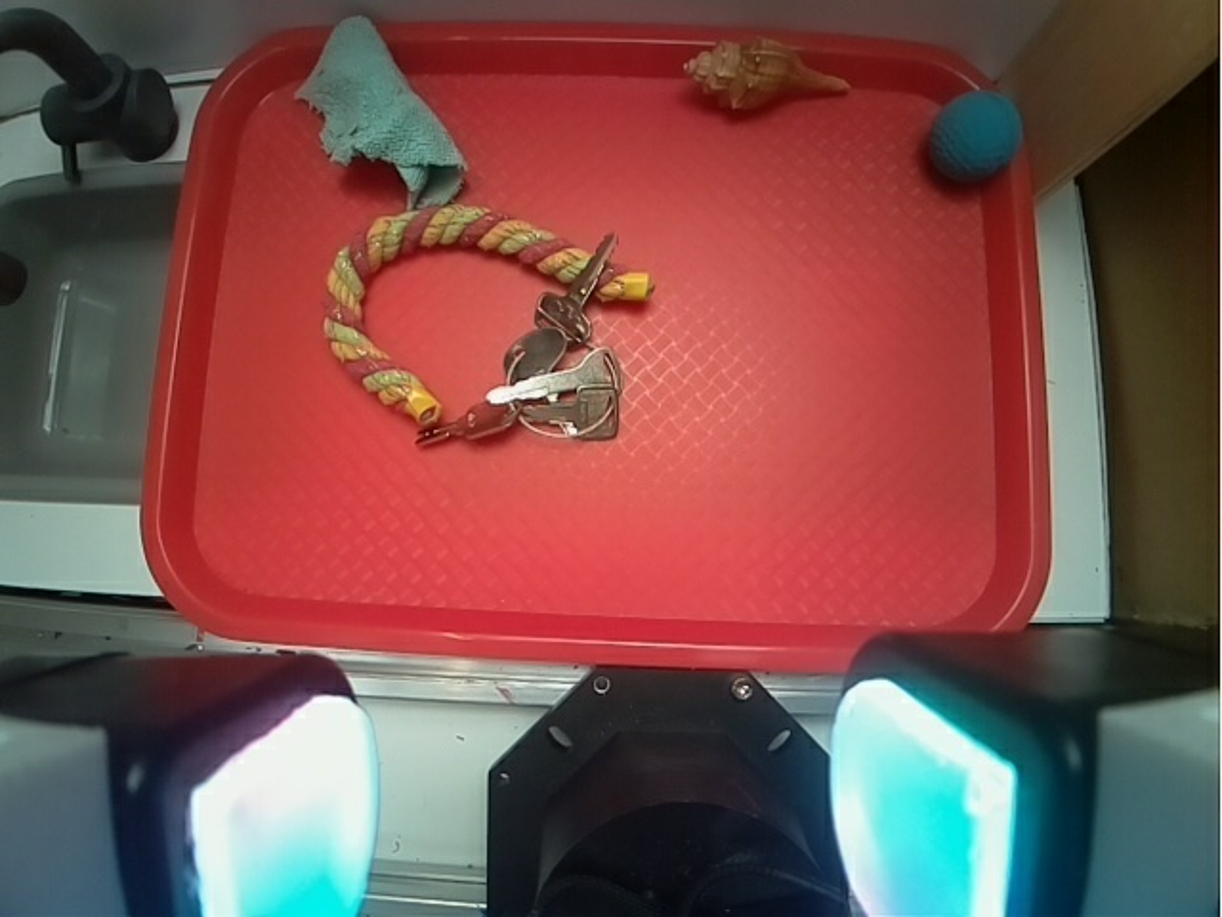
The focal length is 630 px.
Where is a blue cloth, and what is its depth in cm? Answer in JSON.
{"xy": [382, 106], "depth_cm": 28.4}
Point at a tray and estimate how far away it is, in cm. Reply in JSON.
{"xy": [764, 495], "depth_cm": 28.7}
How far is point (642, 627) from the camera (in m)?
0.279
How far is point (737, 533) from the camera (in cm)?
28.6
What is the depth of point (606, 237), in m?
0.274
